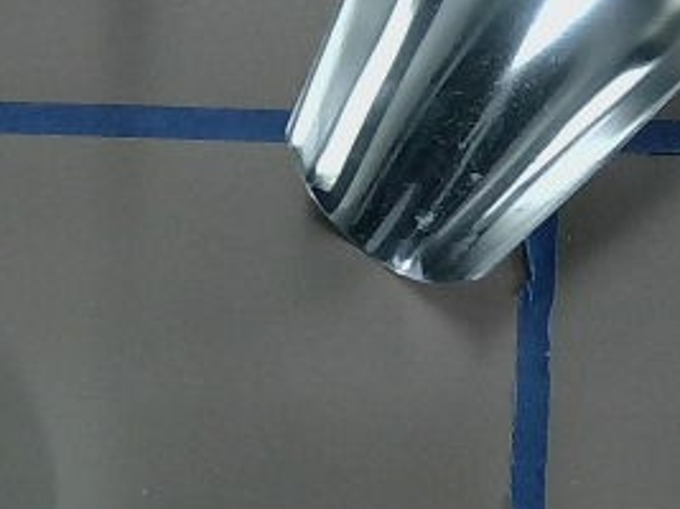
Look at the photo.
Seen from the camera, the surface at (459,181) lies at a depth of 32.8 centimeters.
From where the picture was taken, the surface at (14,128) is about 37.3 centimeters away.
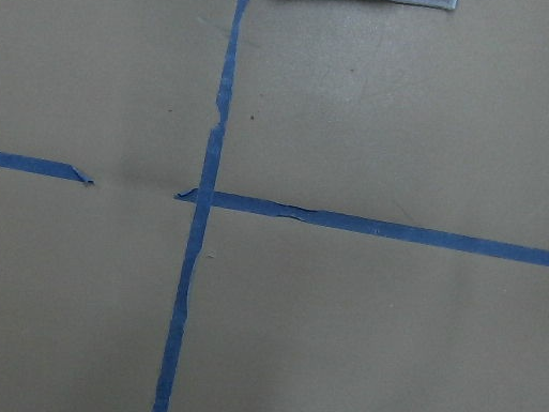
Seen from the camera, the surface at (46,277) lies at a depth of 31.5 centimeters.
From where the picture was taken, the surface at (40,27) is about 33.0 centimeters away.
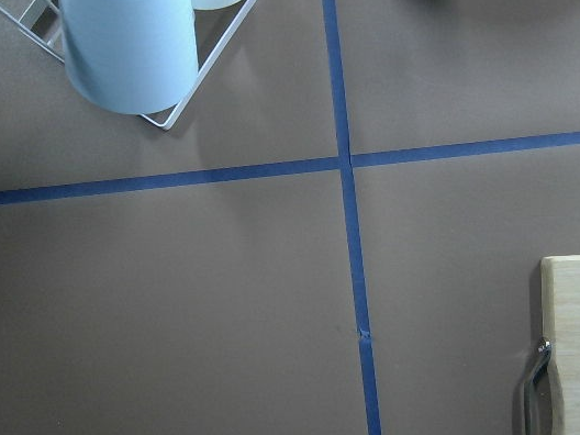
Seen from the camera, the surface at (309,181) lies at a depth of 39.5 centimeters.
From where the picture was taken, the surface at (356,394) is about 39.0 centimeters away.
